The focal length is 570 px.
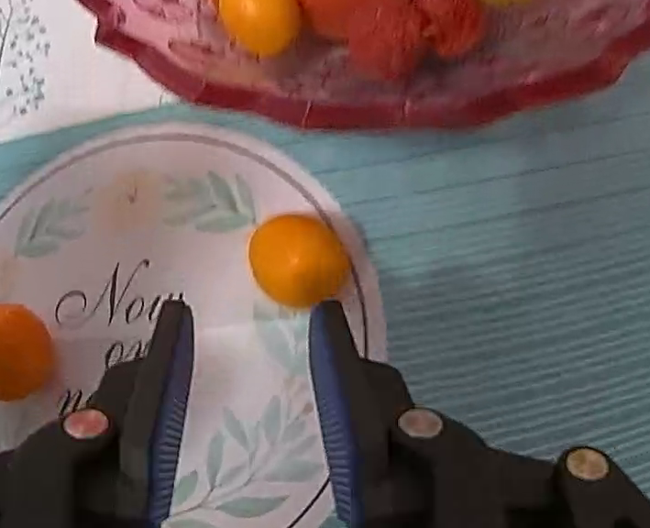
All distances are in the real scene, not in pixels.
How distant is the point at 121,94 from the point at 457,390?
8.18 inches

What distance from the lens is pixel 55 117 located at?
26.0 cm

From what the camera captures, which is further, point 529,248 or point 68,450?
point 529,248

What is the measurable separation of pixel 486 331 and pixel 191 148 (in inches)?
5.79

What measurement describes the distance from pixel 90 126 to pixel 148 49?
9.6 cm

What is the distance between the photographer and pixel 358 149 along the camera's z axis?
22.8 cm

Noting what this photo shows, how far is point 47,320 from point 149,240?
5.8 centimetres

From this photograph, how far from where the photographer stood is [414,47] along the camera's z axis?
19.2 centimetres

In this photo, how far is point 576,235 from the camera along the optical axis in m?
0.202

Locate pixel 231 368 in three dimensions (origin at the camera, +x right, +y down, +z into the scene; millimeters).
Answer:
(-34, 39, 203)

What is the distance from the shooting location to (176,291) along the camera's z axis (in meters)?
0.217

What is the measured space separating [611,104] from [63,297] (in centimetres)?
25.3

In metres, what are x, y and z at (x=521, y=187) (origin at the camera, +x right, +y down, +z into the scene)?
(0.078, -0.028, 0.212)

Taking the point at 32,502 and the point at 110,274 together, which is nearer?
the point at 32,502

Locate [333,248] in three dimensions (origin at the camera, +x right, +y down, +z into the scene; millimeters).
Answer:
(3, -5, 188)

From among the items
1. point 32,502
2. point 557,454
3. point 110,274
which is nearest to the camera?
point 32,502

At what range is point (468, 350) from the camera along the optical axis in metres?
0.194

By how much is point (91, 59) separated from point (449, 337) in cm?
23.2

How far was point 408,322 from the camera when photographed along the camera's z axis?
0.658 ft

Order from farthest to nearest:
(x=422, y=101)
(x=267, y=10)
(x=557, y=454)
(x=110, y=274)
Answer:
(x=110, y=274) > (x=267, y=10) > (x=557, y=454) > (x=422, y=101)

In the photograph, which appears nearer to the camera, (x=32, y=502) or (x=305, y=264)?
(x=32, y=502)

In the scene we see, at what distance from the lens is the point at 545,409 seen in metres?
0.182

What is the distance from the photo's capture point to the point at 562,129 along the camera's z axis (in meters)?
0.218
